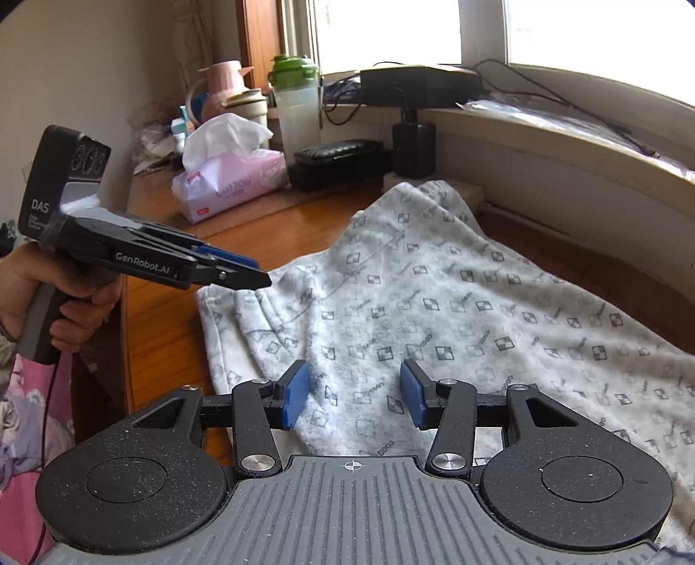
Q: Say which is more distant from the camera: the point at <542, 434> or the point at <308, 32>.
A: the point at <308, 32>
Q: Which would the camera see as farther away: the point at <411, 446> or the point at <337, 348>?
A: the point at <337, 348>
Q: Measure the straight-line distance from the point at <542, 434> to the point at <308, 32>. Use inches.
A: approximately 40.6in
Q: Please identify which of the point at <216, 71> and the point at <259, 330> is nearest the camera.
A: the point at <259, 330>
